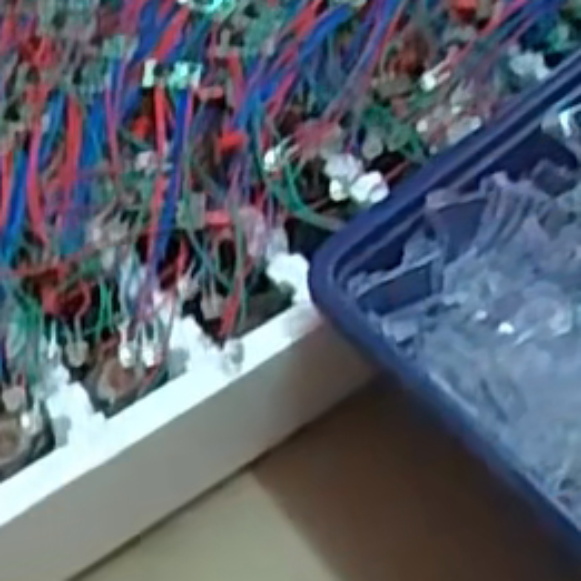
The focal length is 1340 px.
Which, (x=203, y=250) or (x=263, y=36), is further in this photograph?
(x=263, y=36)

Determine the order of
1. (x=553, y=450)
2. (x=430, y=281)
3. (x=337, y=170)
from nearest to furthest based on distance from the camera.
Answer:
1. (x=553, y=450)
2. (x=430, y=281)
3. (x=337, y=170)

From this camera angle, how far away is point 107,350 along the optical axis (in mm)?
337

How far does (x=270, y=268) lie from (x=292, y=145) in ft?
0.122

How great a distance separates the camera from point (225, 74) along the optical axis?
37.7 centimetres

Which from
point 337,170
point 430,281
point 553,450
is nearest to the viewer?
point 553,450

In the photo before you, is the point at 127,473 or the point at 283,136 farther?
the point at 283,136

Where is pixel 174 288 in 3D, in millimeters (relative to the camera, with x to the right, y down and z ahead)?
(-30, -1, 345)

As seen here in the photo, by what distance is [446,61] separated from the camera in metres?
0.378

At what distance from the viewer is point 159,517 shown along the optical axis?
33.4 cm

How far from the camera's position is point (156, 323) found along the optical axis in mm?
340

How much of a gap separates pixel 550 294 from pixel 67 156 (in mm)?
137

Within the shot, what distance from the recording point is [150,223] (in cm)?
35.3

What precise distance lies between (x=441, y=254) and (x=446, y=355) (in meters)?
0.033

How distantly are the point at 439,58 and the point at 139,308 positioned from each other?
0.113 metres

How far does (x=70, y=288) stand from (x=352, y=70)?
0.333 ft

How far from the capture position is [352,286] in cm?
31.6

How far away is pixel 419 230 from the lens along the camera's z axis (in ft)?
1.057

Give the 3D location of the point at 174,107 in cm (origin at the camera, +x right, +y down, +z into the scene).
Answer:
(-3.2, -5.1, 37.1)

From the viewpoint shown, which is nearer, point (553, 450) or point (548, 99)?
point (553, 450)

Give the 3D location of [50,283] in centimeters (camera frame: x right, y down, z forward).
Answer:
(-6.1, -0.2, 34.1)

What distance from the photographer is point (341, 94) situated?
1.220ft
